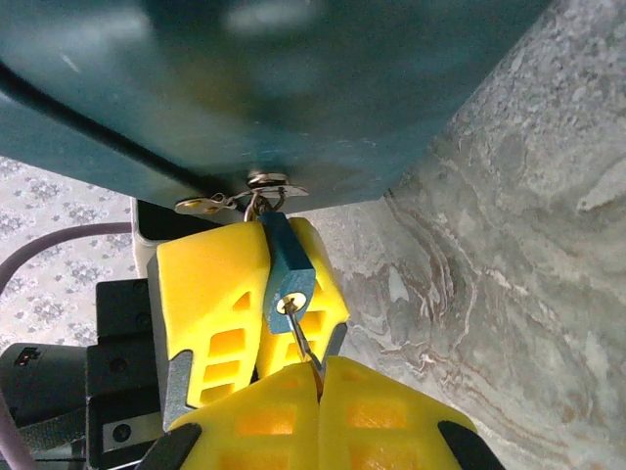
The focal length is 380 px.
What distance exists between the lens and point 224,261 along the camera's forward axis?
0.330ft

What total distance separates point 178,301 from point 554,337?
97 mm

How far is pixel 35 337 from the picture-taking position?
0.68 meters

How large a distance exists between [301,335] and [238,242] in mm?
31

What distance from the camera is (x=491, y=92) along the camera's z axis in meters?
0.10

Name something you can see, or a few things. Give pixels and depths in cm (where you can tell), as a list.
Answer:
- small padlock (287, 269): 9.2 cm
- painted tin (293, 88)
- key (302, 342): 10.4 cm

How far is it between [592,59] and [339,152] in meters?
0.06

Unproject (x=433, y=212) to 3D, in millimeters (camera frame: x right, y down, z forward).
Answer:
(45, -8, 143)

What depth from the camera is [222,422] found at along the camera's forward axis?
0.07 m

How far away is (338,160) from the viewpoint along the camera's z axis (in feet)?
0.35

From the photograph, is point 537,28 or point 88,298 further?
point 88,298

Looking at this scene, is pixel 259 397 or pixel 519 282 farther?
pixel 519 282

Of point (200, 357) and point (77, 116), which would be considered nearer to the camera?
point (77, 116)

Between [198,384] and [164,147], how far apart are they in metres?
0.07

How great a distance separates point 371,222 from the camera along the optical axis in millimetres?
208

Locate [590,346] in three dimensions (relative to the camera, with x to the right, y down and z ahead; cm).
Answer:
(6.2, 2.5, 8.5)

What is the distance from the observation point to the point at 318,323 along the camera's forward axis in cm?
12.1

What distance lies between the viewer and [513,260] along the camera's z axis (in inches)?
4.15
